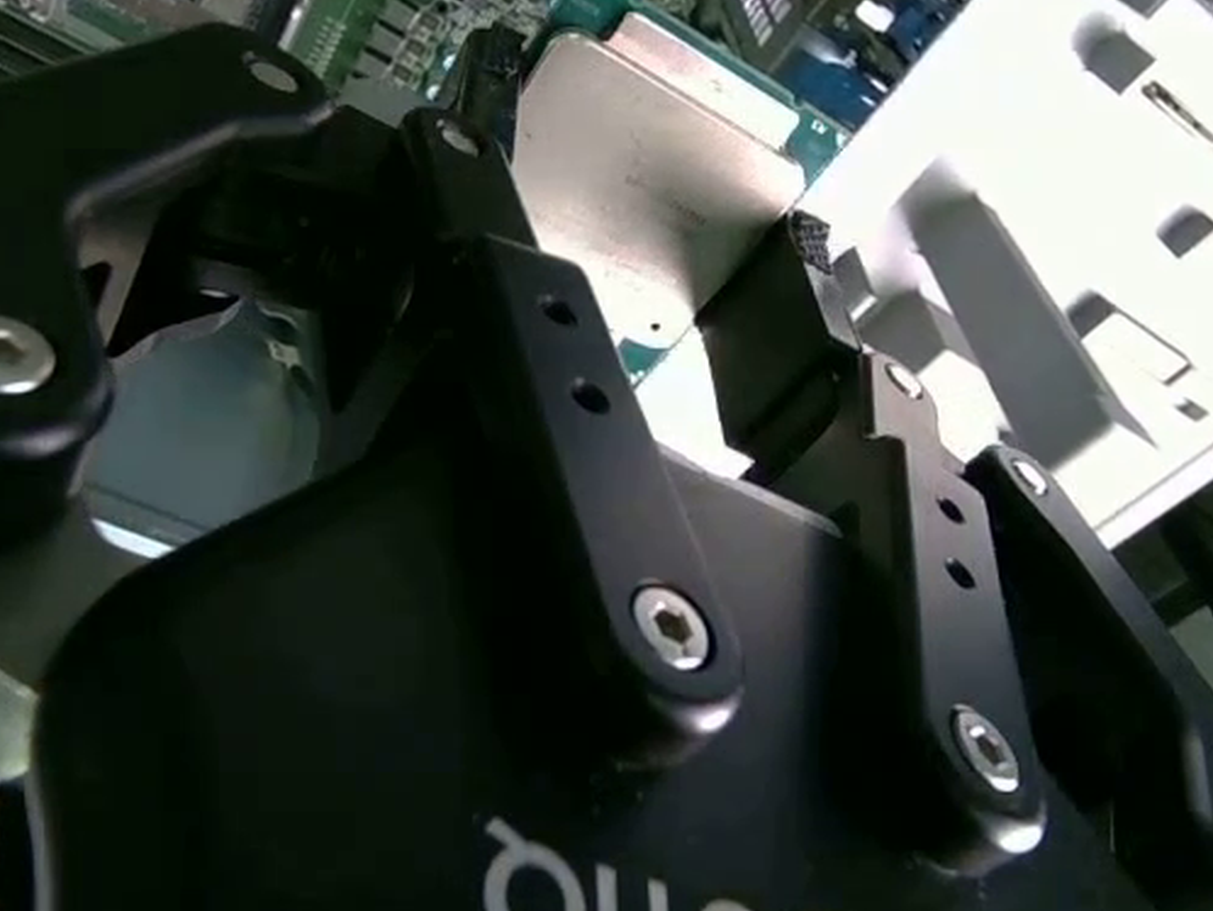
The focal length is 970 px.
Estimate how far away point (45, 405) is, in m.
0.06
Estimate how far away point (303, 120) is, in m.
0.10
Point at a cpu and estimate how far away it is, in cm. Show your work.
Pixel: (656, 166)
Edges: (530, 73), (743, 254)
Apparent size = √((743 - 530)² + (254 - 73)²) = 280 px
Actual size ≈ 4.7 cm
Distance from the camera = focal length · actual size / apparent size = 970 · 4.7 / 280 = 16.3 cm
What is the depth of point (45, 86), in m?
0.09
